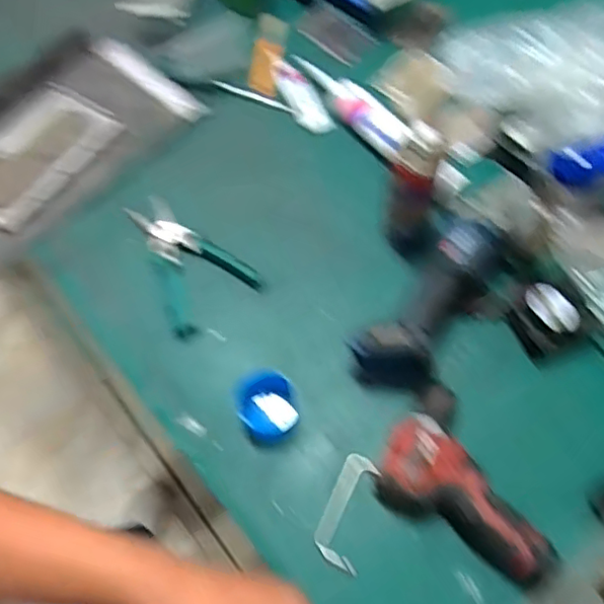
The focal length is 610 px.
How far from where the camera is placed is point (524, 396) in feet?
2.35

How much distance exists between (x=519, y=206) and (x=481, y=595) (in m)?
0.45

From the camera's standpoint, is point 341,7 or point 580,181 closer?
point 580,181

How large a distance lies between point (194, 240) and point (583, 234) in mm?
504

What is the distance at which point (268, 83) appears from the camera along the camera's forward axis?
3.073 ft

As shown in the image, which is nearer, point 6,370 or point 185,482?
point 185,482

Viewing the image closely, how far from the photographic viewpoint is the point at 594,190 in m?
0.77

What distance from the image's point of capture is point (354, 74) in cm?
93.1

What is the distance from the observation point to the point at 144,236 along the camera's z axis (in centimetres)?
81.4

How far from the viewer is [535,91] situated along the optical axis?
0.85 meters

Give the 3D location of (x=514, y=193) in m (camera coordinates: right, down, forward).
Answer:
(0.266, -0.136, 0.764)

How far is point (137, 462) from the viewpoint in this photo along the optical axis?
1.45 metres

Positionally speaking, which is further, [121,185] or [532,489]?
[121,185]

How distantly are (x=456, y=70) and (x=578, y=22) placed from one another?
180 millimetres

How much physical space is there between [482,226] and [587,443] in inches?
10.79

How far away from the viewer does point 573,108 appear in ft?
2.71

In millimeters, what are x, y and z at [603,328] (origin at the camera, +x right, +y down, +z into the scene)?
(347, 31, 702)

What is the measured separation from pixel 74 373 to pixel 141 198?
0.93 meters

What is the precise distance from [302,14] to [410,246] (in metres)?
0.56

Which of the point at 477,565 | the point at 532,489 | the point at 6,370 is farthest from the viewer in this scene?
the point at 6,370

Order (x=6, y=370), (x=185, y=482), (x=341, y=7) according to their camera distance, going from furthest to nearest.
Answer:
(x=6, y=370), (x=185, y=482), (x=341, y=7)

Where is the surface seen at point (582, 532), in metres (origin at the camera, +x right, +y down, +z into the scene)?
(0.296, 0.243, 0.645)

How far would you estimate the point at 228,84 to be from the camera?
950 mm
